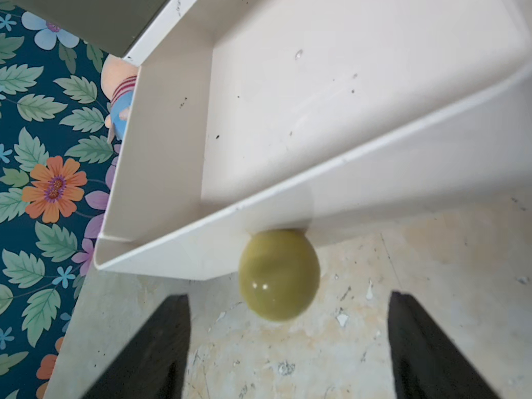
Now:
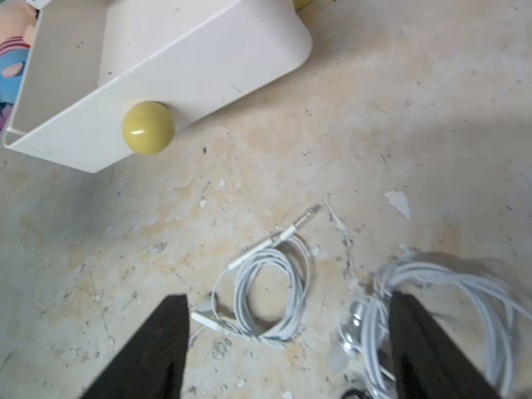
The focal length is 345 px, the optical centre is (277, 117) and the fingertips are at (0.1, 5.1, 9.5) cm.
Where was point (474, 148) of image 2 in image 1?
out of view
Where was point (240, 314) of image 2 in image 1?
out of view
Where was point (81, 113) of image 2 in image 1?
[180, 242]
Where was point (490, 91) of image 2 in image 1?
out of view
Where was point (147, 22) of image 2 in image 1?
[261, 68]
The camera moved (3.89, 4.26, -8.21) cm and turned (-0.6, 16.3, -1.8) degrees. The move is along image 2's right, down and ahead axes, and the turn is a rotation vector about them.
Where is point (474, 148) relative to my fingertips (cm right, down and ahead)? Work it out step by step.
Same point in image 1: out of view, so can't triangulate
Depth ≈ 20.2 cm
Right of the camera = (x - centre x) · depth / focal length = (474 - 277) · 20.2 / 345 = 11.5 cm
Down from the camera = (y - centre y) · depth / focal length = (148 - 117) · 20.2 / 345 = 1.8 cm
From the fingertips = (right, down, depth) - fingertips = (11.5, 1.8, 20.2) - (0.1, 5.1, 9.5) = (11.4, -3.3, 10.7) cm
Between the fingers? no
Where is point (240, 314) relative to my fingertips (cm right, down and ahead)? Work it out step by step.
Same point in image 1: out of view, so can't triangulate
Depth ≈ 22.9 cm
Right of the camera ≈ -2.5 cm
Down from the camera ≈ 12.3 cm
From the fingertips = (right, down, depth) - fingertips = (-2.5, 12.3, 22.9) - (0.1, 5.1, 9.5) = (-2.6, 7.2, 13.4) cm
Between the fingers? no
